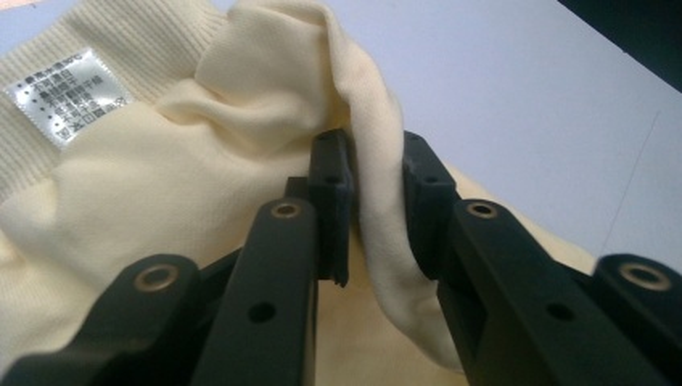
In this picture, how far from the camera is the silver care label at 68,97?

13.6cm.

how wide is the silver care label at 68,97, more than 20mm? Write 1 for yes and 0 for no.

1

